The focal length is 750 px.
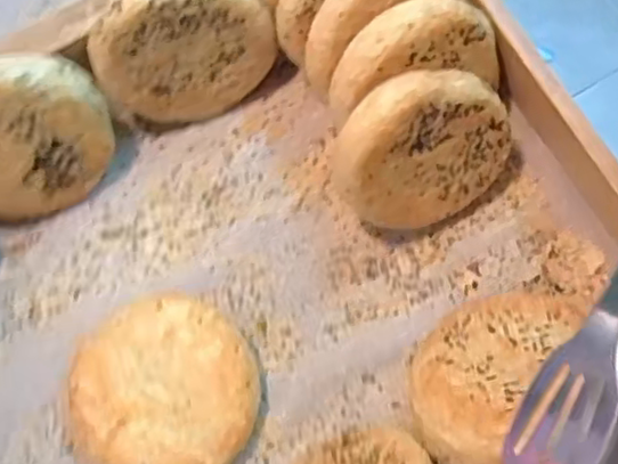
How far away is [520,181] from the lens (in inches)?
20.39

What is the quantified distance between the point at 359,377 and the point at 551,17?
1.11 meters

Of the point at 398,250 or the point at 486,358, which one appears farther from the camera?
the point at 398,250

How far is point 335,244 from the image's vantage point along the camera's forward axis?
1.749 feet

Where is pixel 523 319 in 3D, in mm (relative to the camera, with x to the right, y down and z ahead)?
(134, 54, 462)

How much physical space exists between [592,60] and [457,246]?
3.318 ft

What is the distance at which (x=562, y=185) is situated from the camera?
0.51m

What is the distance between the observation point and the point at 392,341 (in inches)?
20.12

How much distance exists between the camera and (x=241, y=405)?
0.49 meters

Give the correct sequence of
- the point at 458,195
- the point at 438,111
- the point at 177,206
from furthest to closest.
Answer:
the point at 177,206
the point at 458,195
the point at 438,111

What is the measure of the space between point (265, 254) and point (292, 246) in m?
0.02

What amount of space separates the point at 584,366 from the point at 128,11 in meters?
0.34

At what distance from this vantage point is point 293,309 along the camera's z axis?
0.53 metres

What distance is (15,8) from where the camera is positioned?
0.62 metres

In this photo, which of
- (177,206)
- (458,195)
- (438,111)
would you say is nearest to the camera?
(438,111)

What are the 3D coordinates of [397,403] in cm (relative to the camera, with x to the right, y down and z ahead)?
(5.9, 11.1, 50.3)

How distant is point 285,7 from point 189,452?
28.1cm

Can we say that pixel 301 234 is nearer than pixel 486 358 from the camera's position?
No

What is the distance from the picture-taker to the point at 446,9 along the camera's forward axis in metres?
0.44

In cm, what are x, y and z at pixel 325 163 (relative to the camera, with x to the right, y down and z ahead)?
(1.3, -5.0, 54.8)

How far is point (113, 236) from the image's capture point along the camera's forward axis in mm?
563

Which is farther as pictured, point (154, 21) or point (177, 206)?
point (177, 206)

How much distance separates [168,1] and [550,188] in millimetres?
283
